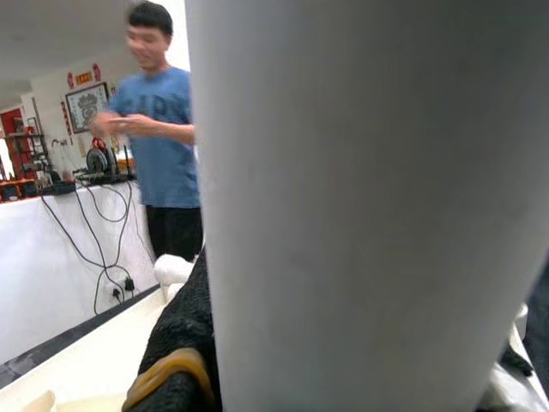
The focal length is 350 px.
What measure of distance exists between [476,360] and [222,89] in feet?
0.208

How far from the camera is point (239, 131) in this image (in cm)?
5.4

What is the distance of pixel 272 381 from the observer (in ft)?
0.209

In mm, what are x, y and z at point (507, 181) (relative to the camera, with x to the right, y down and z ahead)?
(33, -3, 50)

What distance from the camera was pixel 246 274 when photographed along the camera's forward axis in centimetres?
6.0

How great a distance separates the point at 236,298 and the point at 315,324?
0.049ft

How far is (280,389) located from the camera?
0.064 m

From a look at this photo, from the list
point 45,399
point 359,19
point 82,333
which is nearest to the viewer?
point 359,19

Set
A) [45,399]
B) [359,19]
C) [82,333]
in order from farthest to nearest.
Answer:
[82,333]
[45,399]
[359,19]

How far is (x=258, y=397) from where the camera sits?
66mm

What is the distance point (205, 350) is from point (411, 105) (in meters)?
0.058

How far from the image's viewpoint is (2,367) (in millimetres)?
412

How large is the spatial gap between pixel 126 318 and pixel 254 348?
46.6cm

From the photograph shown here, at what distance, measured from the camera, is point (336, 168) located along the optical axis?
5.0 centimetres

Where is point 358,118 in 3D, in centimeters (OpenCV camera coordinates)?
(1.2, -1.2, 4.9)

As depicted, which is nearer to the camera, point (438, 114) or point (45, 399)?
point (438, 114)

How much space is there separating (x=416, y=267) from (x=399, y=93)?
0.026 m

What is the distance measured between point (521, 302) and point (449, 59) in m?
0.045

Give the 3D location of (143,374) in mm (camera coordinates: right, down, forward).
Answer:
(-25, 32, 64)

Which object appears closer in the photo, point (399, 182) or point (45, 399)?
point (399, 182)

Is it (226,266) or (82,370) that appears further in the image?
(82,370)

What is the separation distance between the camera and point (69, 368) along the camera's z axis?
1.222ft

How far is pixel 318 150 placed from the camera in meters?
0.050
